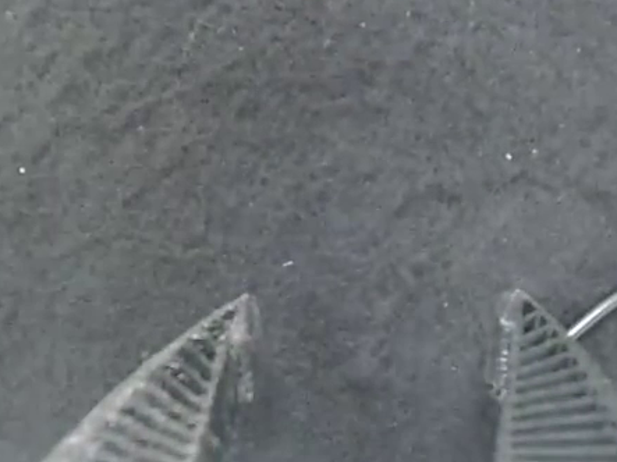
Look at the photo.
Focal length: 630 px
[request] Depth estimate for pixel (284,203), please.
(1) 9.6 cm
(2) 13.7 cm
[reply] 2
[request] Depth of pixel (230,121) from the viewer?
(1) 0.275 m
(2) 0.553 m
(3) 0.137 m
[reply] 3
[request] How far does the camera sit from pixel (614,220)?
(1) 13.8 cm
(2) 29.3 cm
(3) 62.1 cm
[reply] 1
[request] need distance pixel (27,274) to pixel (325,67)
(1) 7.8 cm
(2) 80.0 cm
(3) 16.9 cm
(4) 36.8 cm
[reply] 1
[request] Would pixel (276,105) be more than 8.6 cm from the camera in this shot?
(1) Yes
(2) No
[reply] 1
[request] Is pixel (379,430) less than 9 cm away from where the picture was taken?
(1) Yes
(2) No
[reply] 2
